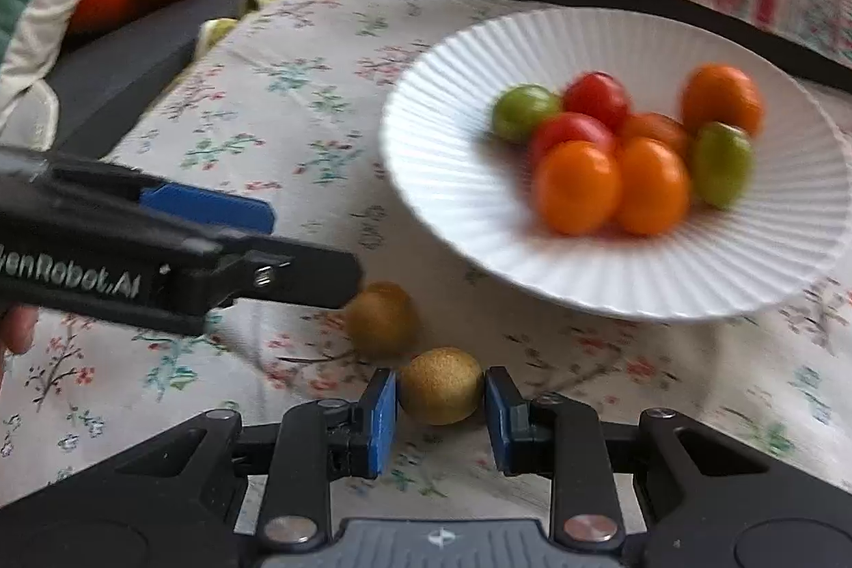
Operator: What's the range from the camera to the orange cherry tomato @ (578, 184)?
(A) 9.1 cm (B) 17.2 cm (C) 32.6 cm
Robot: B
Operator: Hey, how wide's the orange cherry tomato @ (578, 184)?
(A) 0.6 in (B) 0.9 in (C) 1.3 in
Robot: C
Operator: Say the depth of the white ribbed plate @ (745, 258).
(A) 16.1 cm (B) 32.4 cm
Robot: A
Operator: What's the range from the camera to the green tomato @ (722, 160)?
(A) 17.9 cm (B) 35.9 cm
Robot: A
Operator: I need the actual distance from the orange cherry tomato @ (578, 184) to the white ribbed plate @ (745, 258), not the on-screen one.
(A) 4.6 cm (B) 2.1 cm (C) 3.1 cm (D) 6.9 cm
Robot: D
